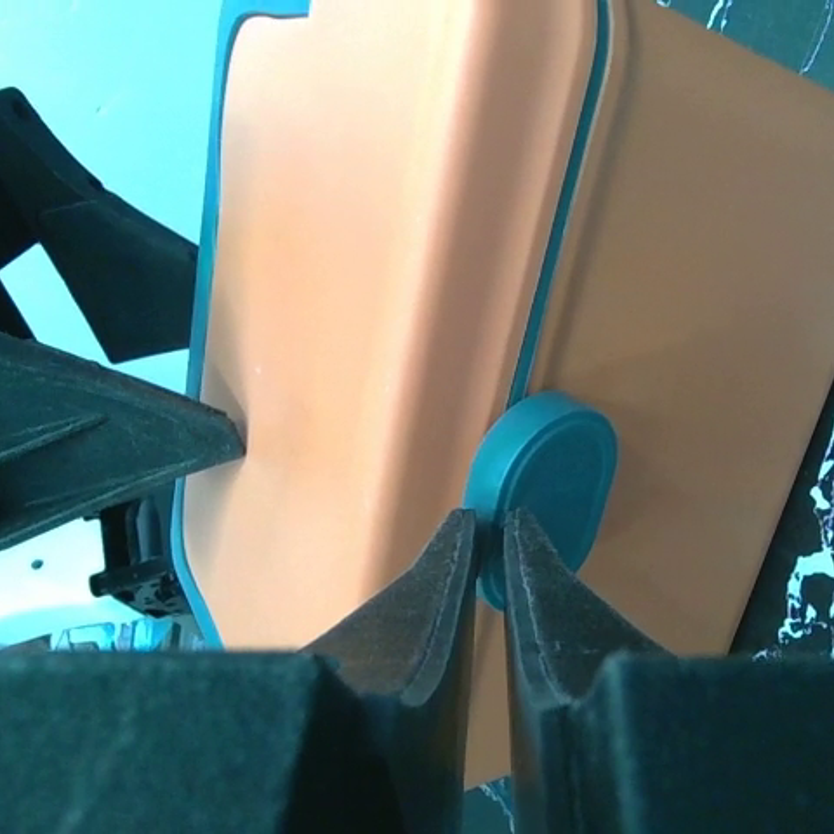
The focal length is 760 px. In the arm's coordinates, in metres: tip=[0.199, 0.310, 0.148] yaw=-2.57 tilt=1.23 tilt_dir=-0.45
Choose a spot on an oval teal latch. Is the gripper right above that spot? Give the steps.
Oval teal latch: at (544, 461)
Where the gripper would land: (595, 515)
Gap right in the picture ≈ 0.008 m (measured in the arm's xy plane; from this camera angle, the point appears left of the landing spot)
Gap up in the picture ≈ 0.012 m
Picture right, in the arm's axes = (cos(yaw), sin(yaw)) = (cos(-2.57), sin(-2.57)) = (-0.841, -0.541)
Picture up, in the arm's axes = (-sin(yaw), cos(yaw)) = (0.541, -0.841)
Move = gap right · picture right + gap up · picture up = 0.008 · (-0.841, -0.541) + 0.012 · (0.541, -0.841) = (0.000, -0.014) m
Goal = tip + move = (0.199, 0.310) + (0.000, -0.014) = (0.199, 0.296) m
Length of the move = √(0.000² + (-0.014)²) = 0.014 m
Lined up (within 0.02 m)? 0.014 < 0.02, so yes
